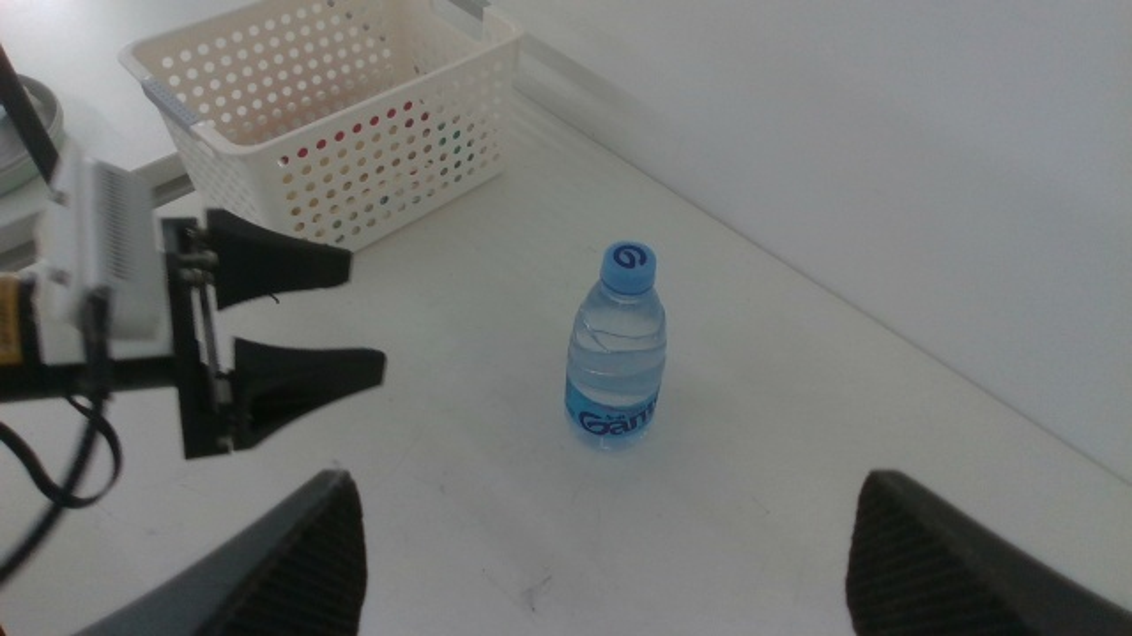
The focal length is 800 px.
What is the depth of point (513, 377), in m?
0.599
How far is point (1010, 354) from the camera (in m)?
0.586
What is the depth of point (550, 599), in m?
0.487
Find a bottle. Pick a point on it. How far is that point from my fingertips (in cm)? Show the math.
Where the fingertips would meet: pixel (604, 537), depth: about 11.9 cm
Bottle: pixel (614, 363), depth: about 49.2 cm
Ahead = object depth - fingertip depth = 49.2 - 11.9 = 37.3 cm
Right of the fingertips: about 3.0 cm
Down from the fingertips: about -0.7 cm
Distance = sqrt(ahead^2 + right^2 + down^2) = sqrt(37.3^2 + 3.0^2 + (-0.7)^2) = 37.4 cm
